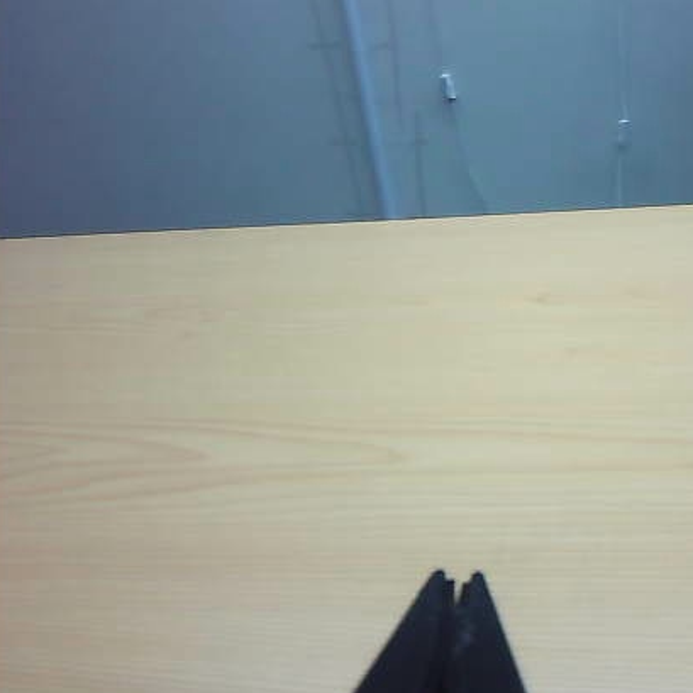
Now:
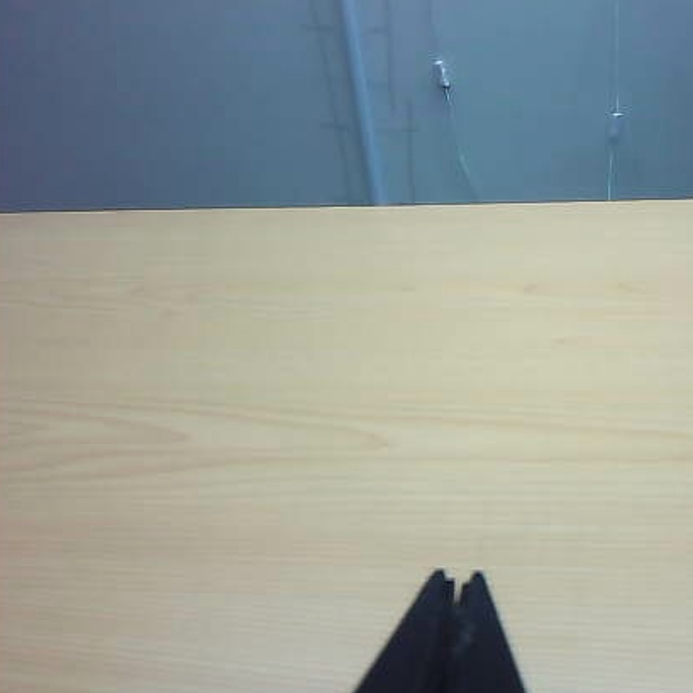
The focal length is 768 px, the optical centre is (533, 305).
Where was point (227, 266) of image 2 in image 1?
[238, 284]
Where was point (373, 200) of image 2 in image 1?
[384, 215]
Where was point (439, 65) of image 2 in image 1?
[445, 78]
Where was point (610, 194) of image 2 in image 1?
[620, 201]
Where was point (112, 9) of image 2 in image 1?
[122, 33]
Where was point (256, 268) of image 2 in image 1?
[266, 285]
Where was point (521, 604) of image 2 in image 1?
[534, 616]
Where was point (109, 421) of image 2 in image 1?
[122, 441]
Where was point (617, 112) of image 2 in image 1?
[624, 119]
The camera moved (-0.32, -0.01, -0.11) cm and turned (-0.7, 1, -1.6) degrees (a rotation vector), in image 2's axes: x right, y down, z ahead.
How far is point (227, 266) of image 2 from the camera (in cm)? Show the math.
In image 1: (238, 284)
Lens distortion: small
With the camera's turn undone = (238, 284) rotated by (0.7, -1, 1.6) degrees = (223, 266)
Parallax in x = 223 - 227 = -4 px, too small to triangulate
Depth by eye ~ 63.6 cm
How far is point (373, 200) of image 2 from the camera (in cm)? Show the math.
In image 1: (384, 215)
Lens distortion: small
With the camera's turn undone = (384, 215) rotated by (0.7, -1, 1.6) degrees = (373, 201)
Parallax in y = 201 - 200 = 1 px, too small to triangulate
Depth by eye ~ 213.2 cm
